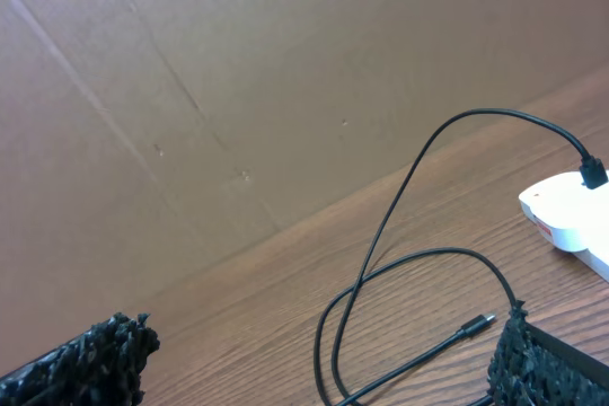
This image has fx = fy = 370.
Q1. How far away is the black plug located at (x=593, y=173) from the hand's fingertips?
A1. ~0.271 m

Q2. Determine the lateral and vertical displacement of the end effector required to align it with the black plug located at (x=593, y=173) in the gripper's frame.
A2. right by 0.199 m, down by 0.021 m

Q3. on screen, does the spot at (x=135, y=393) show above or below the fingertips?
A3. below

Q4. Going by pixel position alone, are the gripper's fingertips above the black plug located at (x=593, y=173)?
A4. no

